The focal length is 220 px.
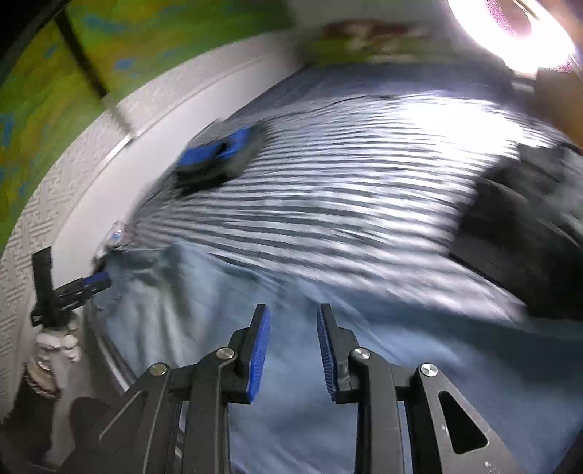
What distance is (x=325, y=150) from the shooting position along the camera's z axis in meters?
0.432

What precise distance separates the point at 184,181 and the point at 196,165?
0.198 ft

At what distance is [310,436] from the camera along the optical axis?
0.530 ft

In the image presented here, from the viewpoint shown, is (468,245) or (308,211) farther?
(308,211)

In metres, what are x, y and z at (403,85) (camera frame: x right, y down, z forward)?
(0.386, -0.577, 0.553)

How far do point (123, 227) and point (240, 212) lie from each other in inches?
21.98

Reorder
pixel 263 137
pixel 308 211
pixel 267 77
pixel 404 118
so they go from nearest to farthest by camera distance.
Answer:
pixel 308 211 → pixel 404 118 → pixel 263 137 → pixel 267 77

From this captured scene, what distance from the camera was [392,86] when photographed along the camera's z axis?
56.9 cm

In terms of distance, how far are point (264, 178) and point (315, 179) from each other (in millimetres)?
117

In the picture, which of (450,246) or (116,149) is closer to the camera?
(450,246)

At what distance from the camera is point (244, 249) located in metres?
0.346

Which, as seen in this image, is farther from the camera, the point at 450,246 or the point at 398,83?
the point at 398,83

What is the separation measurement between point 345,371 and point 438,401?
0.118 ft

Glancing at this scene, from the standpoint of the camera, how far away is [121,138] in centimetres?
53.8

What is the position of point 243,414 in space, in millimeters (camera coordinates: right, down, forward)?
(-53, 176, 197)

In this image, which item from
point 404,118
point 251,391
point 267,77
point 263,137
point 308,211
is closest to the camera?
point 251,391

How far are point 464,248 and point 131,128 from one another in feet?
3.045

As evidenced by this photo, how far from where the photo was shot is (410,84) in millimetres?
548

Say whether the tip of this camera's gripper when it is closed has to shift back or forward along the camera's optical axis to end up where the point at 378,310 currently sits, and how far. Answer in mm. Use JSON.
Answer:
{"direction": "forward", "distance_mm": 85}

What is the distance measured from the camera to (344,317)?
0.224 meters

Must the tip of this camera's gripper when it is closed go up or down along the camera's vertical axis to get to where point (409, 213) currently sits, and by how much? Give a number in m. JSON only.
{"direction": "up", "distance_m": 0.089}

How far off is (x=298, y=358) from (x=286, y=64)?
1.625 metres

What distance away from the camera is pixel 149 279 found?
40.6 centimetres

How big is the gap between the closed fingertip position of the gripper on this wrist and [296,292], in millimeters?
138

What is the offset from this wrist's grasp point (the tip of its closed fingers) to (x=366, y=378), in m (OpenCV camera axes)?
(0.023, 0.005, -0.065)

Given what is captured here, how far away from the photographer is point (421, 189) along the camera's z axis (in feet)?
0.961

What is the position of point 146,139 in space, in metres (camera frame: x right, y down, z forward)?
(-0.546, -0.425, 0.645)
